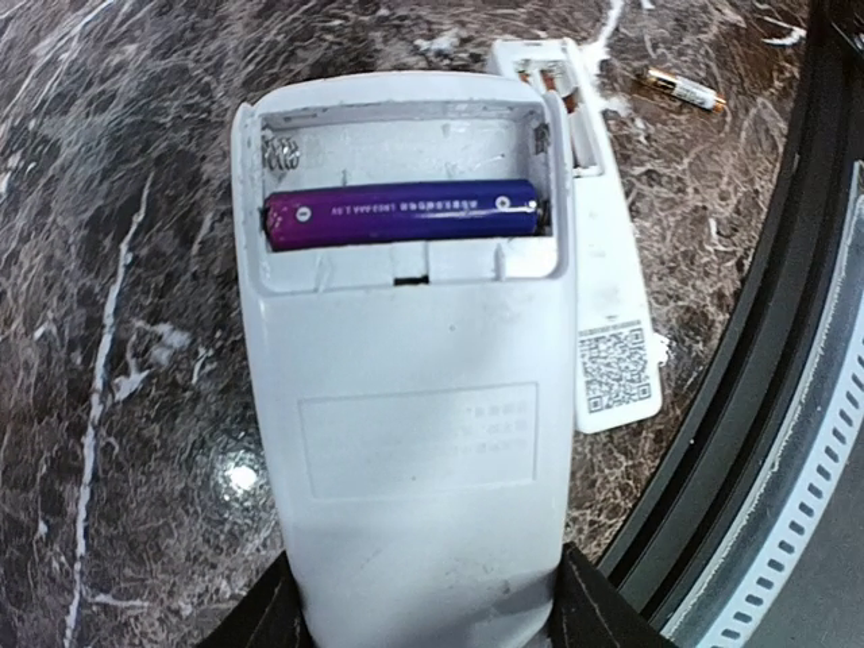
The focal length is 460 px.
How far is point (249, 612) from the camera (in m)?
0.066
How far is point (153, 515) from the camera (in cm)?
15.9
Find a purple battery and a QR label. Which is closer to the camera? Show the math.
Purple battery: at (473, 208), depth ≈ 7.2 cm
QR label: at (613, 357), depth ≈ 14.8 cm
Comparison: 7.2 < 14.8
Closer: purple battery
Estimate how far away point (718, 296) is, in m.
0.173
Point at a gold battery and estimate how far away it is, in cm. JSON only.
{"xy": [682, 88], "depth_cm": 16.7}
